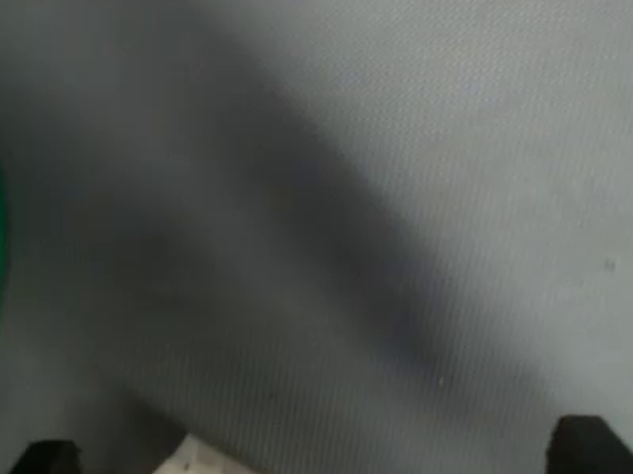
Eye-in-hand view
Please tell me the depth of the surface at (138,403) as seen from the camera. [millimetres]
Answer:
140 millimetres
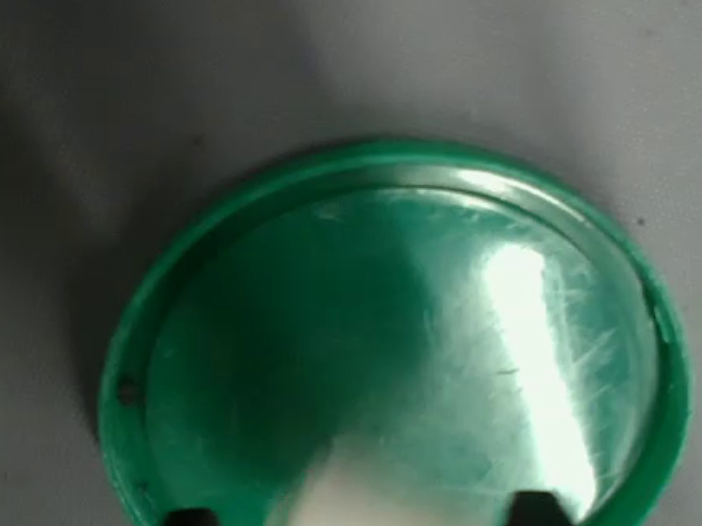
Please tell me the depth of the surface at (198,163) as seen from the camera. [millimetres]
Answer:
131 millimetres
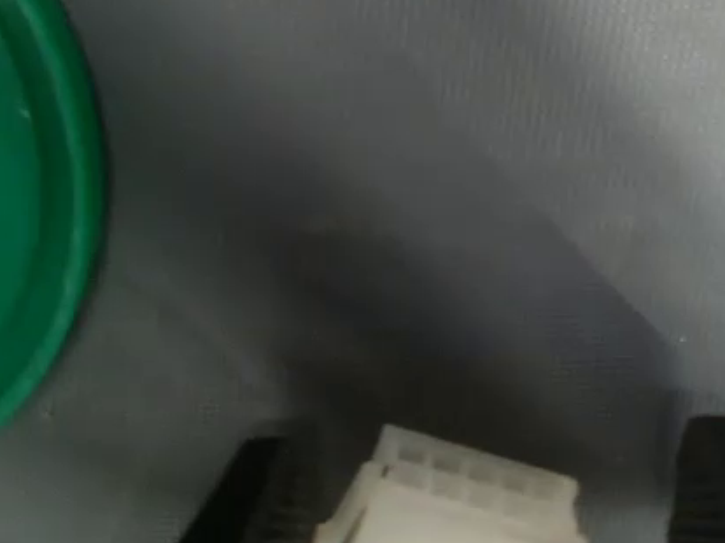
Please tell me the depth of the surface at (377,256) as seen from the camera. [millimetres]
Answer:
117 millimetres
